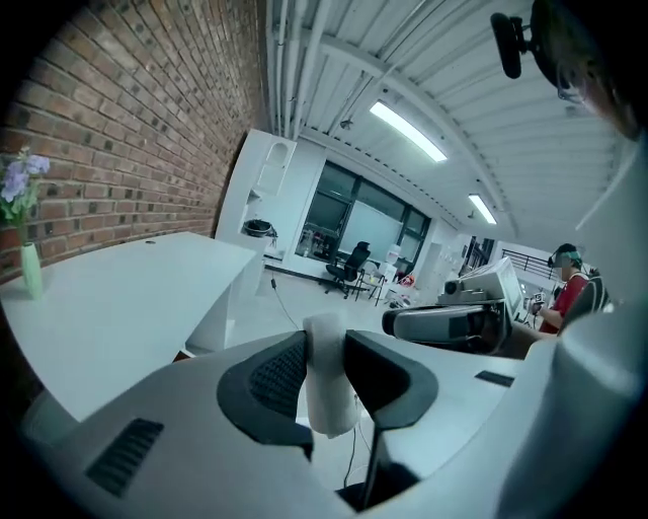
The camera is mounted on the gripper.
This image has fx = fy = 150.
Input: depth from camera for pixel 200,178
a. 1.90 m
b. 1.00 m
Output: b.
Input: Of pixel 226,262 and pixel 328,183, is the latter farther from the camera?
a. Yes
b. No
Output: a.
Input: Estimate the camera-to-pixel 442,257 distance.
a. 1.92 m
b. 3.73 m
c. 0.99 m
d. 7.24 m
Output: b.
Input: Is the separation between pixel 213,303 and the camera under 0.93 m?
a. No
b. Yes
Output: b.
